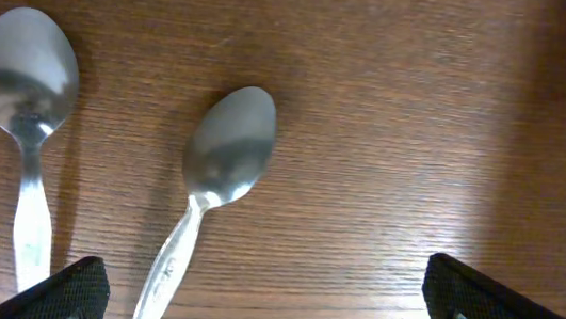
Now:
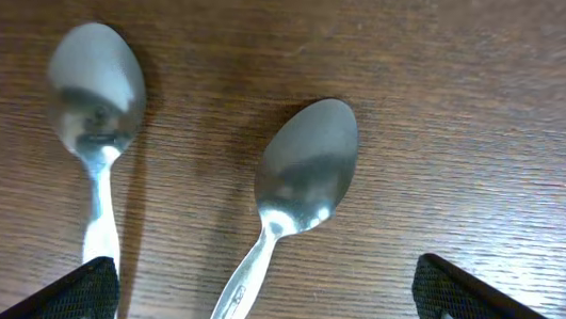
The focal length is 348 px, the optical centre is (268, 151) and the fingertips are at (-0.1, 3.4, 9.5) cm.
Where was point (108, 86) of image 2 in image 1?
[41, 70]
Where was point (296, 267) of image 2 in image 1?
[224, 242]
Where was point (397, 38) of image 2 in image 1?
[309, 35]
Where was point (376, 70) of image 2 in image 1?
[292, 63]
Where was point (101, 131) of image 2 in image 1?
[34, 113]
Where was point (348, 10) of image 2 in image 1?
[266, 8]
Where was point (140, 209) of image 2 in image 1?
[73, 189]
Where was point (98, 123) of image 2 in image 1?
[31, 105]
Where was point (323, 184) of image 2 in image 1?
[244, 164]
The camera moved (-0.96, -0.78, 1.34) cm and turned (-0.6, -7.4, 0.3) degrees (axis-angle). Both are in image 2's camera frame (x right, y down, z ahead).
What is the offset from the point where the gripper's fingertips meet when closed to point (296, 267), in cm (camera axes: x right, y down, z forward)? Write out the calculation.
In image 1: (224, 242)
Lens distortion: small
With the camera's turn undone = (224, 242) rotated by (0.6, 7.4, -0.3) degrees = (270, 238)
Disparity in y = 238 - 267 = -29 px
Pixels from centre = 238 - 151 = 87 px
Depth = (focal length × move down - pixels from centre × move ahead) / disparity = (348 × (-0.78) - 87 × 1.34) / (-29) = (-271.44 - 116.58) / (-29) = -388.02 / (-29) = 13.4 cm
Right of the camera = (x - centre x) × depth / focal length = (296 - 268) × 13.4 / 348 = 1.1 cm
Down from the camera = (y - centre y) × depth / focal length = (267 - 151) × 13.4 / 348 = 4.5 cm
From the fingertips = (right, down, depth) - fingertips = (1.1, 4.5, 13.4) - (-0.1, 3.4, 9.5) = (1.2, 1.1, 3.9) cm
Between the fingers? no
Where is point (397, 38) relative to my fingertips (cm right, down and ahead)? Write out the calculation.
In image 1: (309, 35)
Lens distortion: small
With the camera's turn undone = (309, 35) rotated by (0.6, 7.4, -0.3) degrees = (355, 28)
Disparity in x = 355 - 397 = -42 px
Pixels from centre = 355 - 268 = 87 px
Depth = (focal length × move right - pixels from centre × move ahead) / disparity = (348 × (-0.96) - 87 × 1.34) / (-42) = (-334.08 - 116.58) / (-42) = -450.66 / (-42) = 10.7 cm
Right of the camera = (x - centre x) × depth / focal length = (397 - 268) × 10.7 / 348 = 4.0 cm
Down from the camera = (y - centre y) × depth / focal length = (38 - 151) × 10.7 / 348 = -3.5 cm
From the fingertips = (right, down, depth) - fingertips = (4.0, -3.5, 10.7) - (-0.1, 3.4, 9.5) = (4.1, -6.9, 1.2) cm
Between the fingers? no
